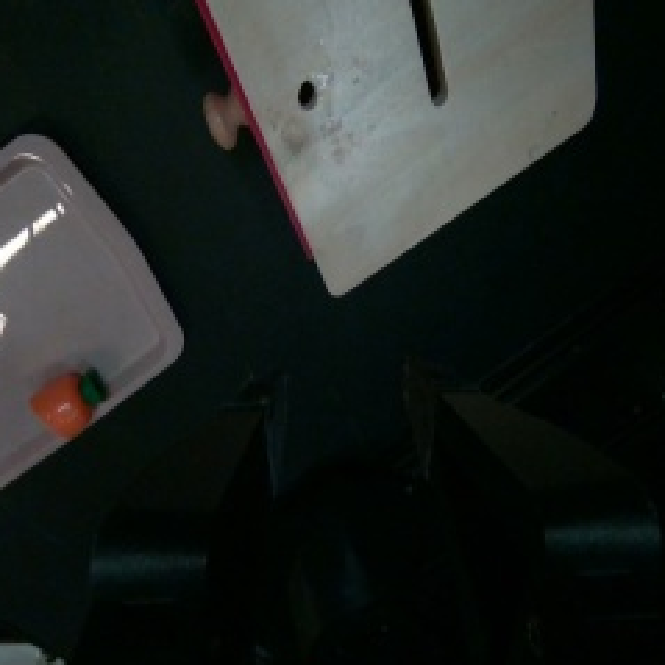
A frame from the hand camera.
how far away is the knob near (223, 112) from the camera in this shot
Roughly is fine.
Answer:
Its depth is about 0.23 meters.
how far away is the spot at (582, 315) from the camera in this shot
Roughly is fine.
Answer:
Its depth is about 0.47 meters.
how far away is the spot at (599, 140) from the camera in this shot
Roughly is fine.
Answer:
Its depth is about 0.38 meters.
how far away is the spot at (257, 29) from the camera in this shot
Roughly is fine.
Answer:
Its depth is about 0.17 meters.
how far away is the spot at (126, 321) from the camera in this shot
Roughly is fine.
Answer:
Its depth is about 0.33 meters.
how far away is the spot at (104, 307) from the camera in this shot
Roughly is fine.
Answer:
Its depth is about 0.32 meters.
